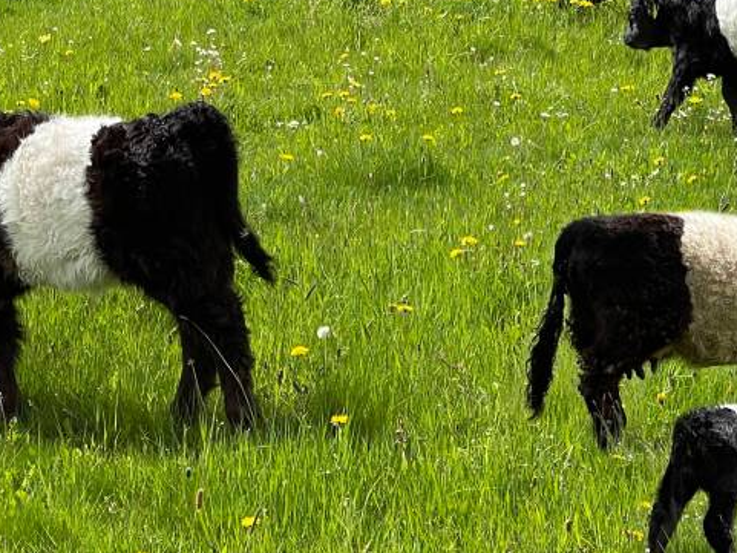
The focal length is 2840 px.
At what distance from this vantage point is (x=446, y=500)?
10441mm

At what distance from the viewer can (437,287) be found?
48.5 feet

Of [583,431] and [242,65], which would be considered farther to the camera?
[242,65]

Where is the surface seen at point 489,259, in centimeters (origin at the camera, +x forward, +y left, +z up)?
(1556, -66, 9)

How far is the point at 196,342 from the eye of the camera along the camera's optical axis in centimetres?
1212

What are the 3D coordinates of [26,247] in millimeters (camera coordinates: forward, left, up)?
(12052, 1446, 123)

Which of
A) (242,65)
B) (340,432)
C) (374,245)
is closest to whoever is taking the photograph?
(340,432)

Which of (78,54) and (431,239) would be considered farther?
(78,54)

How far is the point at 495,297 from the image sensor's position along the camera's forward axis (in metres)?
14.8

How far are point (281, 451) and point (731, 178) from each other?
7428mm

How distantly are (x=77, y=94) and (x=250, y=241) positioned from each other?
32.9ft

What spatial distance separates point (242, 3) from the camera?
2773cm

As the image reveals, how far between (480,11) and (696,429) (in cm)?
1818

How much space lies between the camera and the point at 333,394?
12.6 meters

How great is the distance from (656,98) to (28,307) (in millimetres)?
8803

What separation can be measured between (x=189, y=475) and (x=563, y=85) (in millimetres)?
12738

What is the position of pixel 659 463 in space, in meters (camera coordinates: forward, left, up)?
(11.14, -1.15, -0.74)

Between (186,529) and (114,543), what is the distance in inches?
16.0

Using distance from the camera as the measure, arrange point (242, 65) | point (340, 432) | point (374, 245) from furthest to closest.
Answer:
point (242, 65)
point (374, 245)
point (340, 432)

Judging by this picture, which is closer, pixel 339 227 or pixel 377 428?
pixel 377 428

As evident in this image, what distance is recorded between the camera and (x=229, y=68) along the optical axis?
24.1m

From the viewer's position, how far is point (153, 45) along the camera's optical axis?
82.8 ft

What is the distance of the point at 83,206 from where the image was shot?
11879mm
